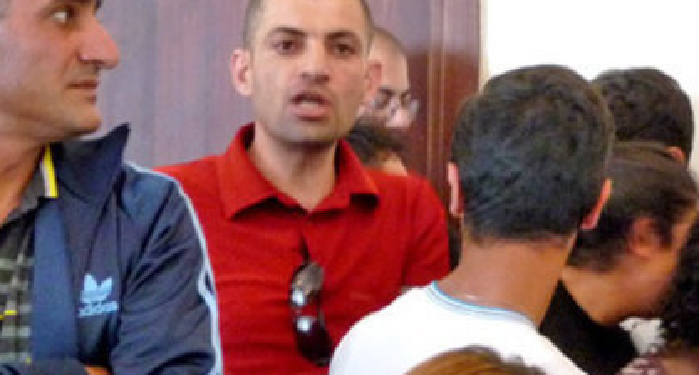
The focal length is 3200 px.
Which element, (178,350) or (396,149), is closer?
(178,350)

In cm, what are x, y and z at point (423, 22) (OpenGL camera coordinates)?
(16, 37, -713)

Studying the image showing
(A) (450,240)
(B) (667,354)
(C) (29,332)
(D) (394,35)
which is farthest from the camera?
(D) (394,35)

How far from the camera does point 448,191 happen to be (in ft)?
23.3

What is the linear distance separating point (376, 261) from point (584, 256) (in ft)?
1.18

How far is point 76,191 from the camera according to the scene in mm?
4171

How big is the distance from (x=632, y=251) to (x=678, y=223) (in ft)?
0.46

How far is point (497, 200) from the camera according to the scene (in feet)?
14.2

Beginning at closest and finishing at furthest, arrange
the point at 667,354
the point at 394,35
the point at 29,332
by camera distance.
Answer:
1. the point at 29,332
2. the point at 667,354
3. the point at 394,35

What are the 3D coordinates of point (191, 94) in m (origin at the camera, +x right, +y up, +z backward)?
(-0.38, 0.22, -7.68)

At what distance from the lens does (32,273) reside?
13.2 feet

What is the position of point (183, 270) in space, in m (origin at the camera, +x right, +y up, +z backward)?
(-0.22, -0.11, -4.18)

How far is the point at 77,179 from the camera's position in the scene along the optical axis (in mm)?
4192

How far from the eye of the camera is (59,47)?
4.26m

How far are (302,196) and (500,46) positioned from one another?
1585 mm

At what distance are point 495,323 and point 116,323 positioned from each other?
484 mm

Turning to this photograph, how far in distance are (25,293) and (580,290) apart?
145cm

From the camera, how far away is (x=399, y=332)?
13.7ft

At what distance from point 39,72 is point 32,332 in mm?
418

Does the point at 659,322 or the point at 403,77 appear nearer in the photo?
the point at 659,322

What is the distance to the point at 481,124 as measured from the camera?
443 centimetres

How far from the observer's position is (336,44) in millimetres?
5732
